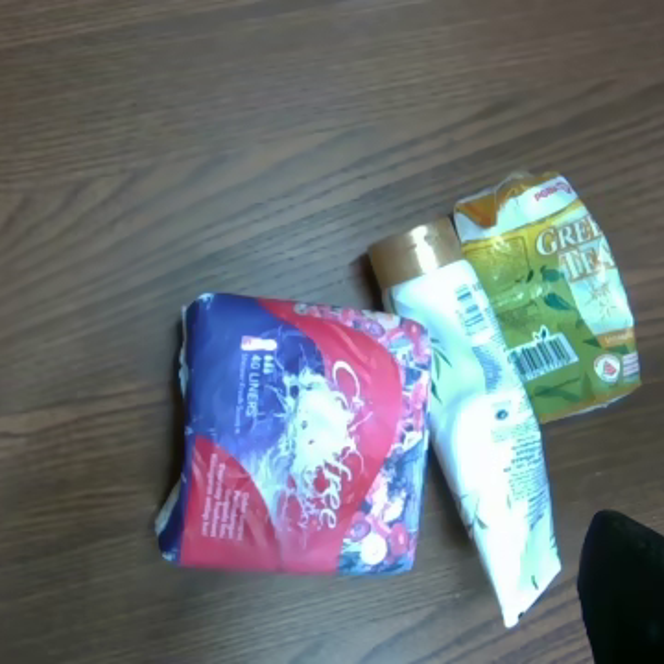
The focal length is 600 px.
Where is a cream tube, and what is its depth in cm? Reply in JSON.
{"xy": [486, 434], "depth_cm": 31.3}
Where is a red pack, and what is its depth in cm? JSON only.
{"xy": [301, 434], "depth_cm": 28.0}
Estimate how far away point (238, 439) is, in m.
0.281
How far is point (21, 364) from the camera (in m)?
0.335
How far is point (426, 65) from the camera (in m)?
0.376
